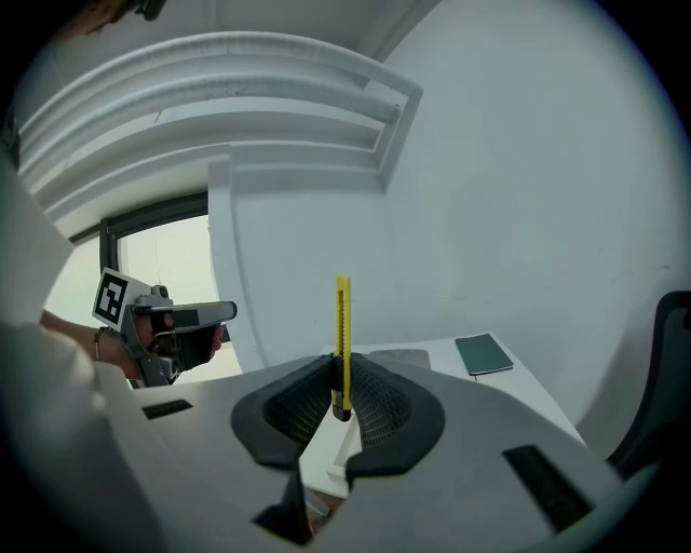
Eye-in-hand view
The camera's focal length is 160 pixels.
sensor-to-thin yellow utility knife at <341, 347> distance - 0.114 m
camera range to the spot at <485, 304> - 0.590 m
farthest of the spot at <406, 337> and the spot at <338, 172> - the spot at <406, 337>
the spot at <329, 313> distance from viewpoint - 0.847 m
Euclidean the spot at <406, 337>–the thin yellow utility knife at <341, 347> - 1.123 m
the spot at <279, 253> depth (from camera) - 0.752 m
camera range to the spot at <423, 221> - 0.820 m
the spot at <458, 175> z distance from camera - 0.583 m
